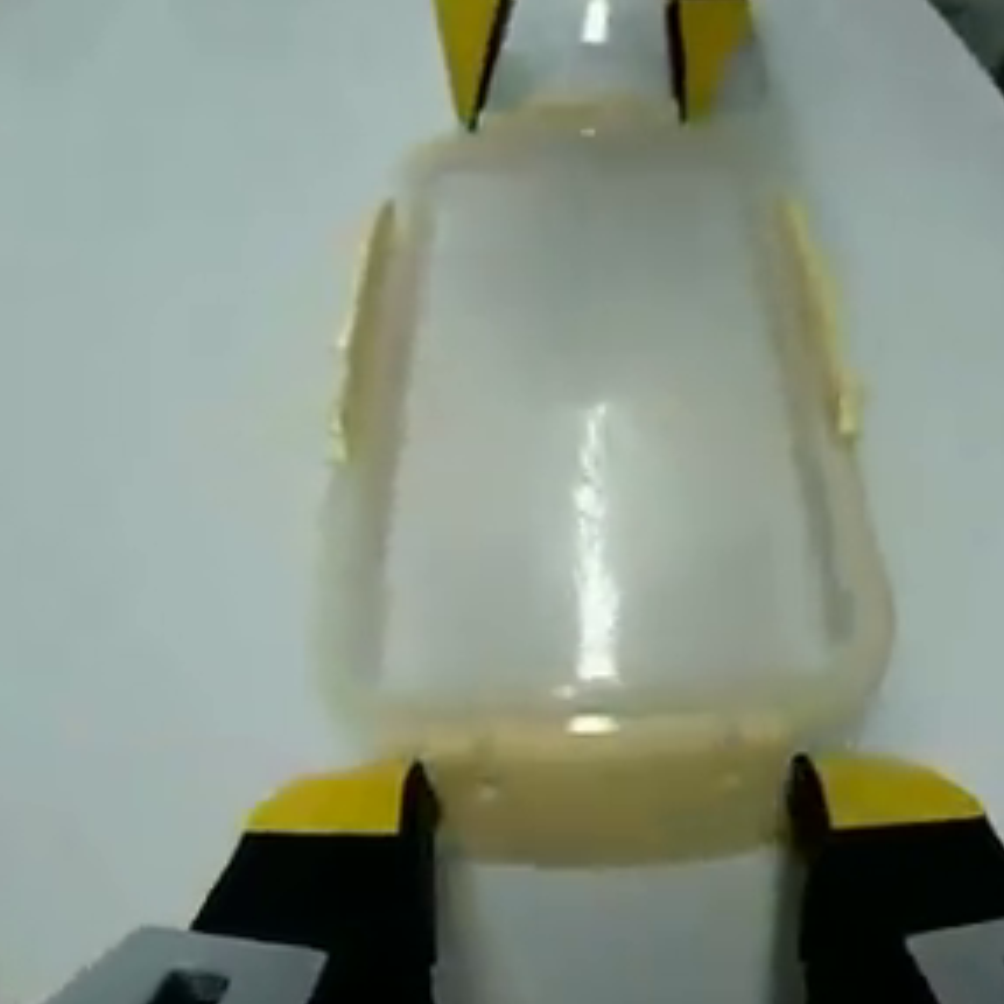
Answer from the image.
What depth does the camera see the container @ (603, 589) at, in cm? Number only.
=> 14.7
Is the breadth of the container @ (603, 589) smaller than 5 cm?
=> No
